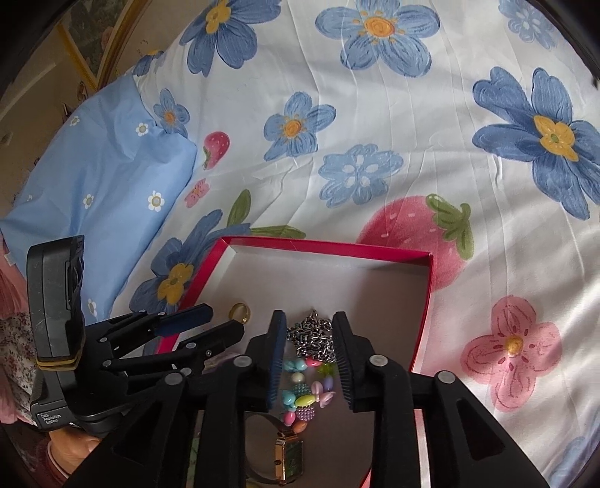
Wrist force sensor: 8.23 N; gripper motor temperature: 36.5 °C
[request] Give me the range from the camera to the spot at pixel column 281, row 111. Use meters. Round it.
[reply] 0.35 metres.
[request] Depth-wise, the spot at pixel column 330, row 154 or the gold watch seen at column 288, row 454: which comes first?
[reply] The gold watch seen at column 288, row 454.
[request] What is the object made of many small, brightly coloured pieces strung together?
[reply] It is a piece of beaded jewellery, such as a bracelet.
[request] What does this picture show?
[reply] A black gripper reaches over a box of jewellery resting on a white bedsheet printed with flowers and strawberries, with another black gripper held by a hand at the left.
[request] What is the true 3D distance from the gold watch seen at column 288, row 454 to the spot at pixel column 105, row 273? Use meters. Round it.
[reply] 0.56 metres.
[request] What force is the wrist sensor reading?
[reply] The wrist force sensor reads 8.23 N.
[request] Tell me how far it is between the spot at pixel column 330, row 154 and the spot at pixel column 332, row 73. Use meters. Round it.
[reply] 0.14 metres.
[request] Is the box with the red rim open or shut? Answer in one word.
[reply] Open
